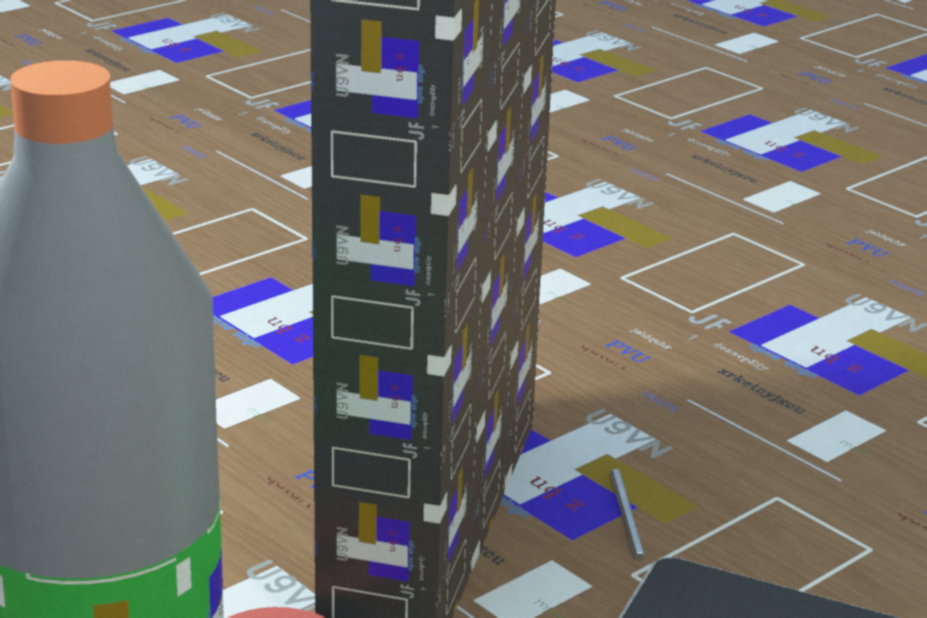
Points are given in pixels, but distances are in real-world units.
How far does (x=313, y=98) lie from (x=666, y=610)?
29.4 cm

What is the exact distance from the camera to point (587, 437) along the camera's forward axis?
39.29 inches

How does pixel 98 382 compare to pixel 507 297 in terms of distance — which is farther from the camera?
pixel 507 297

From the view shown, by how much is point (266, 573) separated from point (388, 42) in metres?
0.293

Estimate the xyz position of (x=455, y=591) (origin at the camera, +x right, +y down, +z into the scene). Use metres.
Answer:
(-0.004, 0.128, 0.851)

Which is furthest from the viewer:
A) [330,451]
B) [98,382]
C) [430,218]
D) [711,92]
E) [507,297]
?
[711,92]

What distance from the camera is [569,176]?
4.298ft

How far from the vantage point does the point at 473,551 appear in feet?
2.897

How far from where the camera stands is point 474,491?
2.834 ft

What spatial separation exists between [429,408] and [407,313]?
0.044m

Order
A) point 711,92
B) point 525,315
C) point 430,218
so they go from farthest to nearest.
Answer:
1. point 711,92
2. point 525,315
3. point 430,218

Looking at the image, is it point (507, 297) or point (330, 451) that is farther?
point (507, 297)

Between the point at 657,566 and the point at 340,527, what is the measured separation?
0.163 meters

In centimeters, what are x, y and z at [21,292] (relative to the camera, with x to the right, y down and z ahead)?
(-13.5, -0.5, 57.6)

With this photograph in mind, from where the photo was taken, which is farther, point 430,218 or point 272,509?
point 272,509

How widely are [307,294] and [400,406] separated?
1.228ft

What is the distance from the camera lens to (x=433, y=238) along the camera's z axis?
2.410 feet

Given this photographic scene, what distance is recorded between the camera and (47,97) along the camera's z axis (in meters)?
0.565

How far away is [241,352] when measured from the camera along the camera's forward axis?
1070 mm

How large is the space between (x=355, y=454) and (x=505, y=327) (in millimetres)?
127

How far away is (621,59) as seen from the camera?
152.7cm

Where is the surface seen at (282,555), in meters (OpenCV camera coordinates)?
(-0.086, 0.117, 0.894)

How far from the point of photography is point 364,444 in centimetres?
78.5
